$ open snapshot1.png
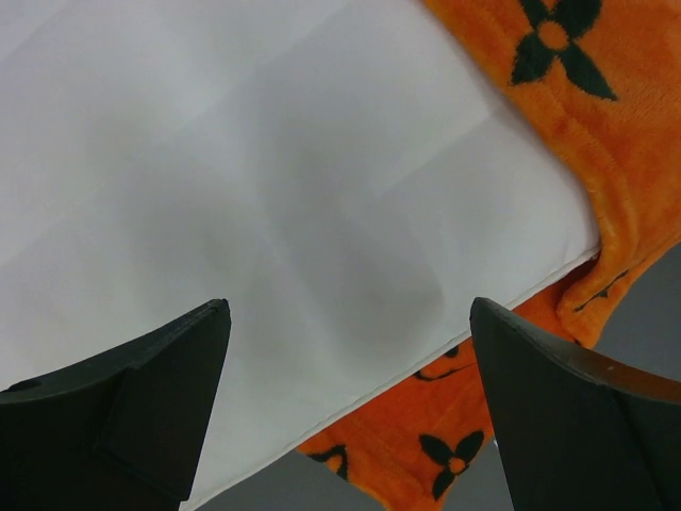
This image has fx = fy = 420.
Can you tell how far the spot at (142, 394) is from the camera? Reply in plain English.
Around 0.087 metres.
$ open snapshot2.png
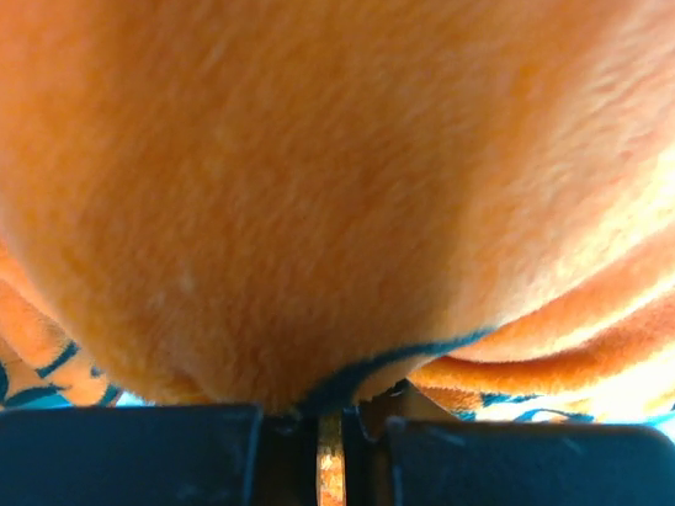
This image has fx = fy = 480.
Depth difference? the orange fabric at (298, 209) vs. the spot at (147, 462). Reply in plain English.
Around 0.039 metres, I think.
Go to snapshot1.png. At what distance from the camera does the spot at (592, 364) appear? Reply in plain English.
Roughly 0.088 metres.
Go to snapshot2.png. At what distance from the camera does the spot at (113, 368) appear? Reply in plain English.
Maybe 0.090 metres.
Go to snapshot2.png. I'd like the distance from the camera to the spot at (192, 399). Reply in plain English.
Roughly 0.089 metres.
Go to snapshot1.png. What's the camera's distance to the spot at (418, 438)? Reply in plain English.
That's 0.245 metres.
